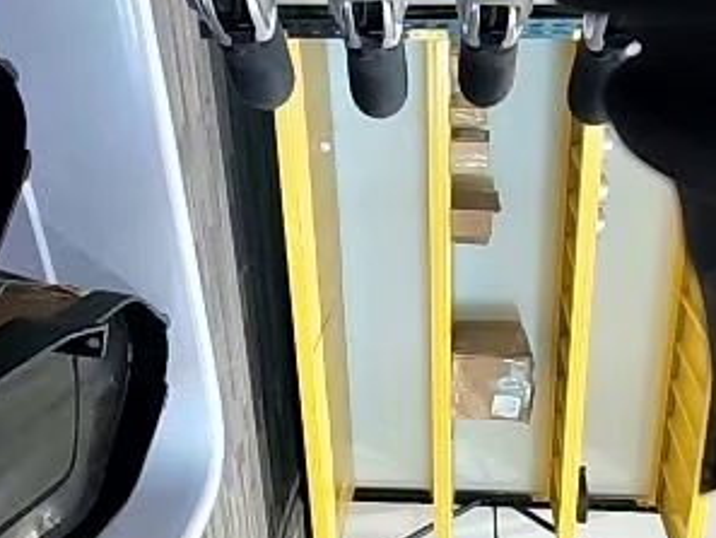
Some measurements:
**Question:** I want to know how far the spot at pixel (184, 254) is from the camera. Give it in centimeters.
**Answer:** 38.5 cm

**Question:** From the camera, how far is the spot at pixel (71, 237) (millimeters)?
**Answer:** 378 mm

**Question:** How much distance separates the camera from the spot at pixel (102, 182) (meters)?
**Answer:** 0.368 m

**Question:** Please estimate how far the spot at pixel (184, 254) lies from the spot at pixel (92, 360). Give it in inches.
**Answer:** 2.7 in

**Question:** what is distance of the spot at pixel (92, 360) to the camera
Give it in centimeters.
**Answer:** 34.4 cm

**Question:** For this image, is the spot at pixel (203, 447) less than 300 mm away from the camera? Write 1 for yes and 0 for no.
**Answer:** 0

